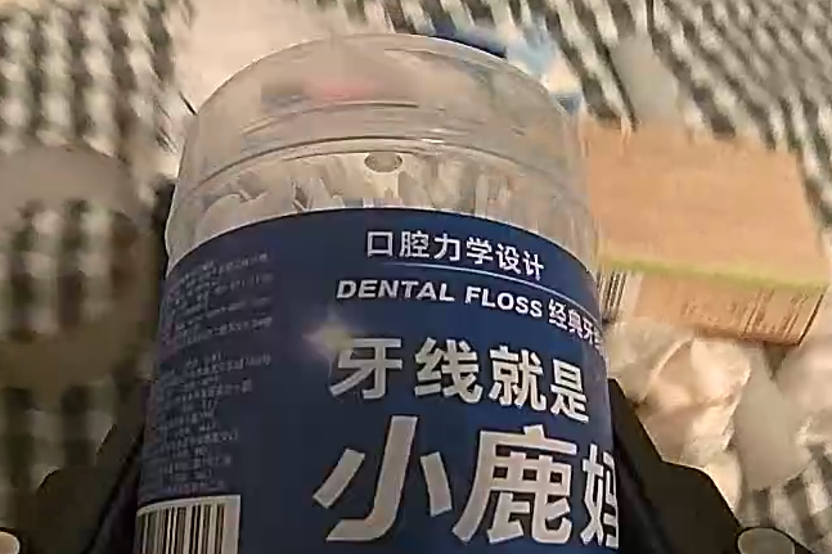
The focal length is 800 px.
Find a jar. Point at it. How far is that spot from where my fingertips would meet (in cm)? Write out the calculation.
Where the fingertips would meet: at (372, 403), depth ≈ 13.1 cm
Jar: at (379, 489), depth ≈ 7.0 cm
Ahead = object depth - fingertip depth = 7.0 - 13.1 = -6.1 cm
Right of the fingertips ≈ 0.1 cm
Down from the fingertips ≈ -0.8 cm
Straight-line distance = √(ahead² + right² + down²) = √((-6.1)² + 0.1² + (-0.8)²) = 6.2 cm
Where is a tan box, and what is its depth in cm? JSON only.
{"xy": [709, 233], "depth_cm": 23.7}
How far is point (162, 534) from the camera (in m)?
0.07
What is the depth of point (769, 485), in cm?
22.8
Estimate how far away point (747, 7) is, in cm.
38.5
